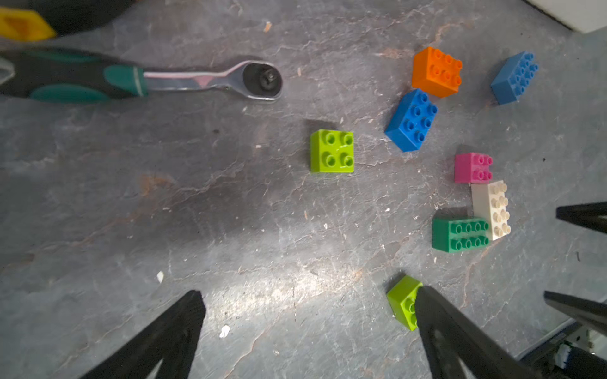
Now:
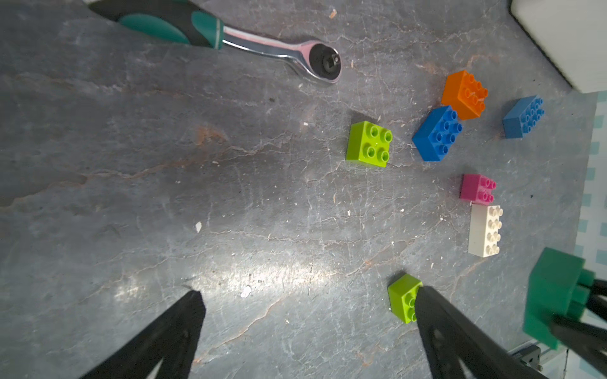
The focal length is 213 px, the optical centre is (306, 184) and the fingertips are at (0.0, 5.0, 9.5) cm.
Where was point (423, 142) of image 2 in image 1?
[395, 134]
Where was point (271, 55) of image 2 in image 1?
[200, 88]
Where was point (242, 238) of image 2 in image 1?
[210, 278]
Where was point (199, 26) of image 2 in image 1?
[113, 80]
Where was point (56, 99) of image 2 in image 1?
out of view
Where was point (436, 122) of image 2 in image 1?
[406, 110]
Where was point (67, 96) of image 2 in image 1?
[1, 180]
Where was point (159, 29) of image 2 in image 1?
[73, 94]
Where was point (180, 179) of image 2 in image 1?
[132, 233]
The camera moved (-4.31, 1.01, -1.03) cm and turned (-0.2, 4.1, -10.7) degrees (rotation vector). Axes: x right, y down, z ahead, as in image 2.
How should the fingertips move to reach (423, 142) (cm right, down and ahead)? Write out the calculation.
In image 1: (395, 134)
Lens distortion: small
Corrected for the turn = (395, 134) rotated by (0.2, -4.1, 10.7) degrees = (385, 150)
Shift in x = 385 - 423 = -38 px
Pixels from centre = 385 - 306 = 79 px
Depth = (focal length * move right - pixels from centre * move ahead) / shift = (213 * (-4.31) - 79 * (-1.03)) / (-38) = (-918.03 - (-81.37)) / (-38) = -836.66 / (-38) = 22.0 cm
Right of the camera ≈ 12.0 cm
Down from the camera ≈ -4.1 cm
Offset = (right, down, depth) - fingertips = (12.0, -4.1, 22.0) - (0.0, 5.0, 9.5) = (12.0, -9.1, 12.5) cm
Would the fingertips close on that exact spot? no
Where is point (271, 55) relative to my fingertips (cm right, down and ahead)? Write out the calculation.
In image 1: (200, 88)
Lens distortion: small
Corrected for the turn = (200, 88) rotated by (0.2, -4.1, 10.7) degrees = (201, 63)
Shift in x = 201 - 271 = -70 px
Pixels from centre = 201 - 306 = -105 px
Depth = (focal length * move right - pixels from centre * move ahead) / shift = (213 * (-4.31) - (-105) * (-1.03)) / (-70) = (-918.03 - 108.15) / (-70) = -1026.18 / (-70) = 14.7 cm
Right of the camera ≈ -2.5 cm
Down from the camera ≈ -8.4 cm
Offset = (right, down, depth) - fingertips = (-2.5, -8.4, 14.7) - (0.0, 5.0, 9.5) = (-2.5, -13.4, 5.2) cm
Would the fingertips close on that exact spot? no
